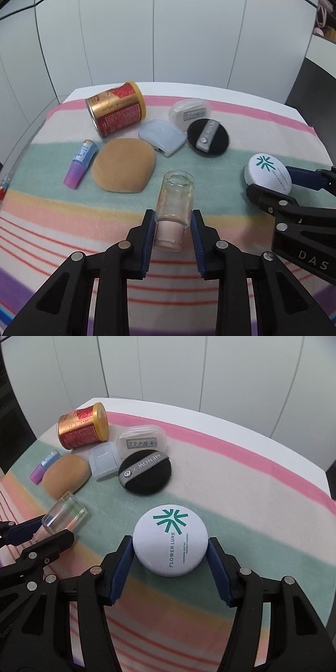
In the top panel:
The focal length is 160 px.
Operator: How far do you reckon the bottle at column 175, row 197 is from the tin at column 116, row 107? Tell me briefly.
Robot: Around 11.3 cm, point to point.
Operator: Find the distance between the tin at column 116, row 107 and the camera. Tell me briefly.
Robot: About 15.5 cm.
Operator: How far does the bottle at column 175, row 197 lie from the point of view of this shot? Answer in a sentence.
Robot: It's roughly 11.3 cm from the lens.
